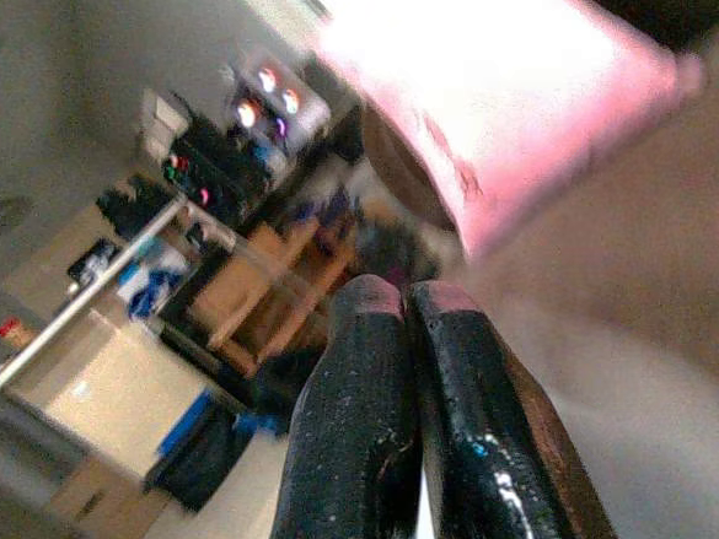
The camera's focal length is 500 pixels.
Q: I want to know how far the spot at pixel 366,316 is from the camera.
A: The distance between the lens and the spot at pixel 366,316 is 7.3 centimeters.
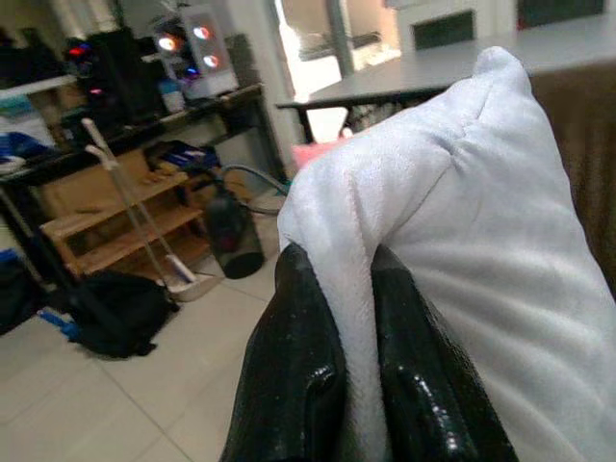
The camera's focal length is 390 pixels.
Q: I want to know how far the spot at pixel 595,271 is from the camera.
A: The distance between the lens and the spot at pixel 595,271 is 13.3 centimeters.
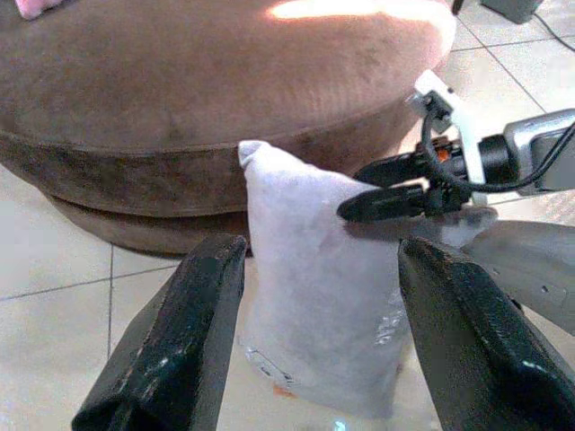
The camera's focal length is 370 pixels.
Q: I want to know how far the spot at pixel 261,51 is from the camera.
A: The distance between the lens and the spot at pixel 261,51 is 42.7 centimeters.
